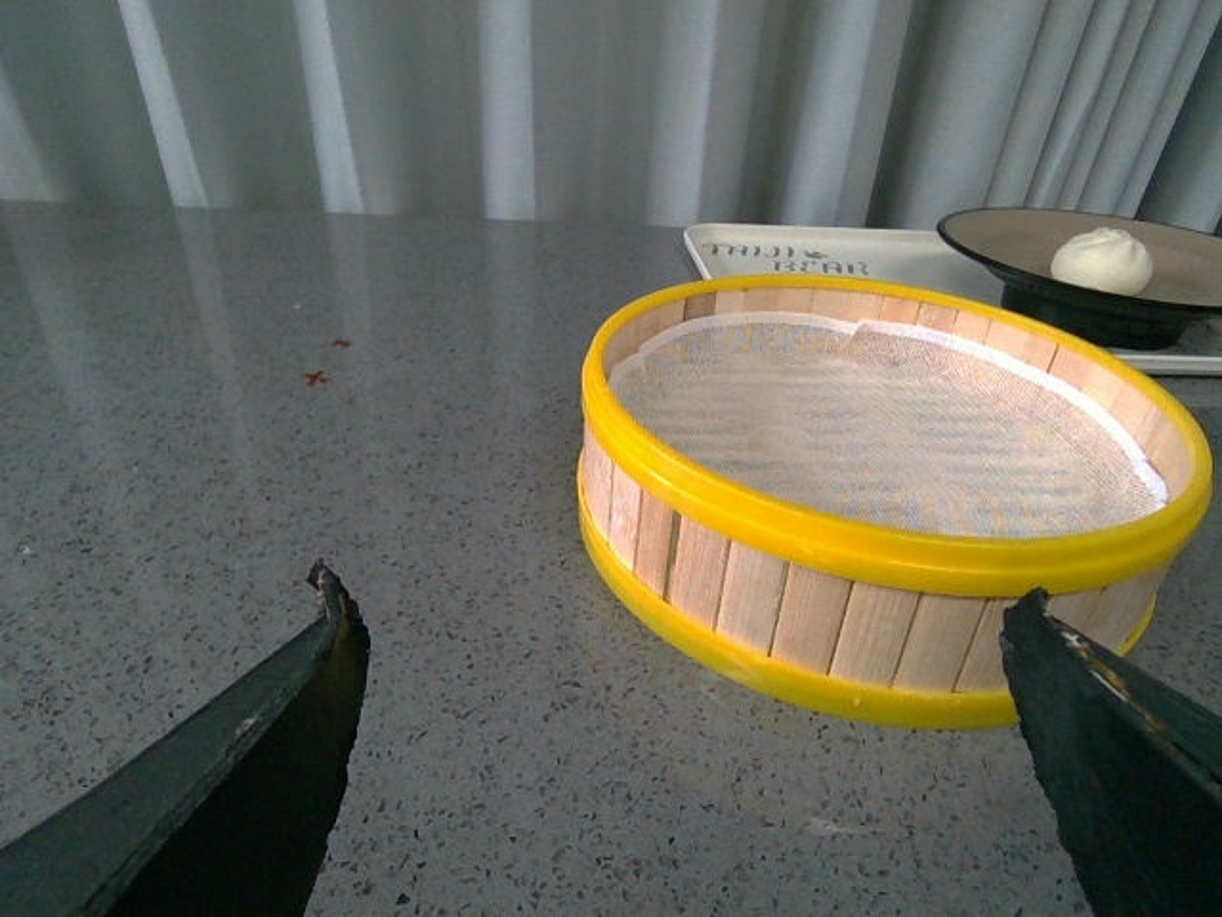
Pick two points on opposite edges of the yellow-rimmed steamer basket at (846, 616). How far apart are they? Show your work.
Physical size ≈ 17.9 cm
Edges: (585, 443), (1171, 560)
Apparent size = √((1171 − 585)² + (560 − 443)²) = 598 px
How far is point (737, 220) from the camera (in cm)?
72.7
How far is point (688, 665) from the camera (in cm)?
24.5
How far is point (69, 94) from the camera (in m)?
0.662
